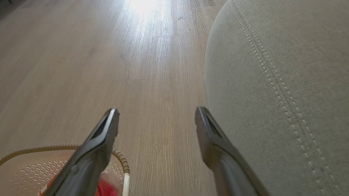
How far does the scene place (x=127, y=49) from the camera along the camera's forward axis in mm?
838

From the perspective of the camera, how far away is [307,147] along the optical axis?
16.9 centimetres

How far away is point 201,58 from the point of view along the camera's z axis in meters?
0.774

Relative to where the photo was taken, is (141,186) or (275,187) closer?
(275,187)

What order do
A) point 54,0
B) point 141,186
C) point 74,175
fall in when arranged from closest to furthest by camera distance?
point 74,175, point 141,186, point 54,0

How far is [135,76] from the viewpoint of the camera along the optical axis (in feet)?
2.341

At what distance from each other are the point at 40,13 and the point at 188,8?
104.9 cm

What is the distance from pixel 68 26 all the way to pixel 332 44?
3.904 ft

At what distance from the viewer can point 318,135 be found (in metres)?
0.167

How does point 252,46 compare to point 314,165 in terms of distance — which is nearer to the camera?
point 314,165

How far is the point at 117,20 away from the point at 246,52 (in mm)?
950

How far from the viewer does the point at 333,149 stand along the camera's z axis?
0.156 meters

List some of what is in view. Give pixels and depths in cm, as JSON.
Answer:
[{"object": "basket", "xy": [21, 174], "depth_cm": 37.1}, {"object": "seat", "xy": [312, 79], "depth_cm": 19.4}]

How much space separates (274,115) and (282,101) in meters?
0.016

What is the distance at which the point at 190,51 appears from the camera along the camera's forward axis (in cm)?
80.2

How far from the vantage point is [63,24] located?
1.066 m

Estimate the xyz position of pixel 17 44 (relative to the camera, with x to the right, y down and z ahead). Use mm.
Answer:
(-874, -294, 946)

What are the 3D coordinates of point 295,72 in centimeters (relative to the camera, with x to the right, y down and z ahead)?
(12.4, -2.7, 20.7)
